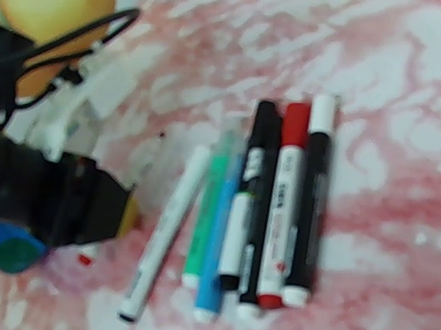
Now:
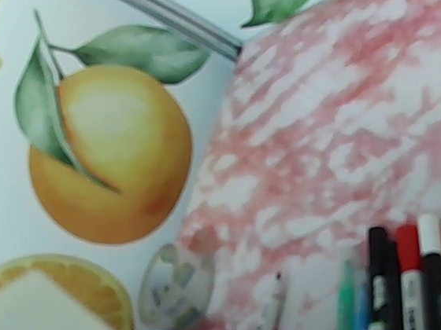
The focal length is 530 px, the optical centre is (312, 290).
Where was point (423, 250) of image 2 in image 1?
[311, 128]
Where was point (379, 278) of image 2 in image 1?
[256, 150]
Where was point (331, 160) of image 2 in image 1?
[242, 37]
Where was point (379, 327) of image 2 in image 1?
[245, 198]
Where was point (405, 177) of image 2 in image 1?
[313, 61]
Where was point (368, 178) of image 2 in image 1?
[275, 58]
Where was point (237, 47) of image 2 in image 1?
out of view
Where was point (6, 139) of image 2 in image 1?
out of view
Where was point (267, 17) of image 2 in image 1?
out of view
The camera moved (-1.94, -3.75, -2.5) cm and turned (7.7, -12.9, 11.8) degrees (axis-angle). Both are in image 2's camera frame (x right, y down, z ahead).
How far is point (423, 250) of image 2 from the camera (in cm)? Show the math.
Match in image 1: (311, 128)
Lens distortion: too large to triangulate
Depth by eye ≈ 36.1 cm
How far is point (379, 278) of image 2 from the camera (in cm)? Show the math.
Match in image 1: (256, 150)
Lens distortion: too large to triangulate
Depth by eye ≈ 38.3 cm
